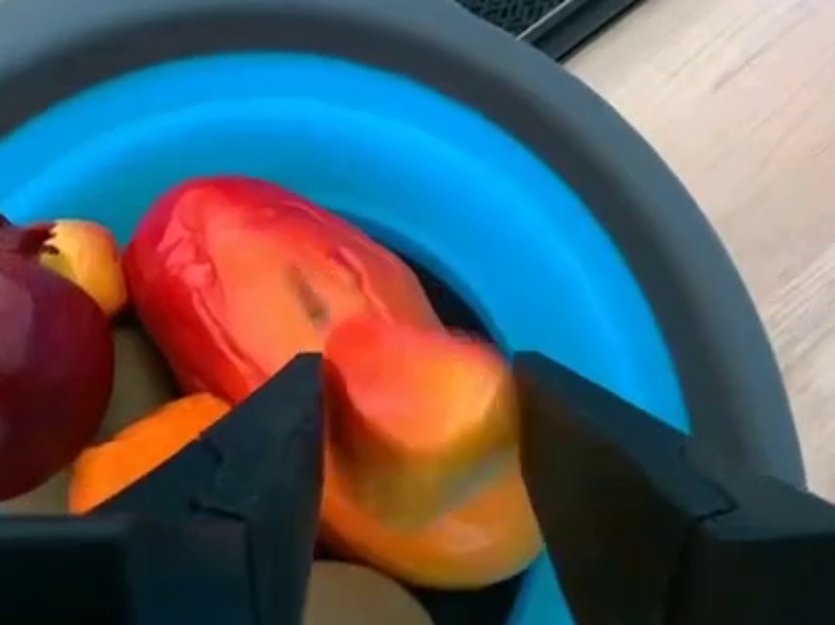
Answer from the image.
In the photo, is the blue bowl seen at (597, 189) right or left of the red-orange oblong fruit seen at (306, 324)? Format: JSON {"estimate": "right"}
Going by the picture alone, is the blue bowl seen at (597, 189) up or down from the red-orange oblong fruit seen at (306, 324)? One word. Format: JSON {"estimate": "up"}
